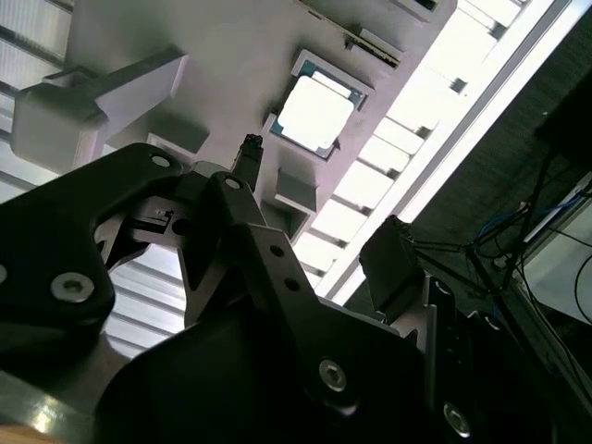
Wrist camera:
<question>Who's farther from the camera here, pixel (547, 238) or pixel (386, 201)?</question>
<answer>pixel (547, 238)</answer>
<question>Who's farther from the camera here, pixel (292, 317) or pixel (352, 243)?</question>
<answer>pixel (352, 243)</answer>
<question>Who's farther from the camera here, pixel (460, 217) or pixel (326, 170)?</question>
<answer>pixel (460, 217)</answer>
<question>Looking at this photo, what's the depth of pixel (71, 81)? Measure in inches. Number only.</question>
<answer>9.6</answer>
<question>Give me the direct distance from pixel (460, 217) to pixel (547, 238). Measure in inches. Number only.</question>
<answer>10.4</answer>
